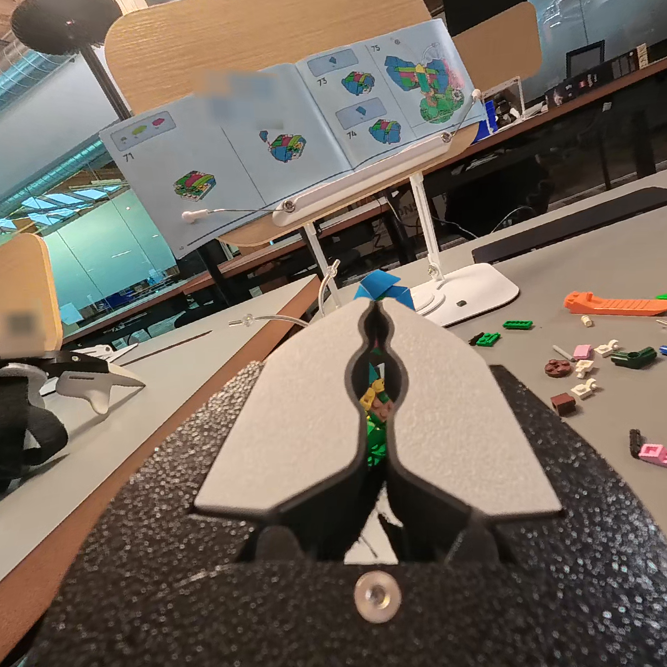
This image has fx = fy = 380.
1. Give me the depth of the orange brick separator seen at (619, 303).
26.7 centimetres.
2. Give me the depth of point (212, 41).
38.0 centimetres.
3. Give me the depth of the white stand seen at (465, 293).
43.0 centimetres.
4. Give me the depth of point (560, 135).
142.3 centimetres.
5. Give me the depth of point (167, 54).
37.1 centimetres.
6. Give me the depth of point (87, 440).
39.7 centimetres.
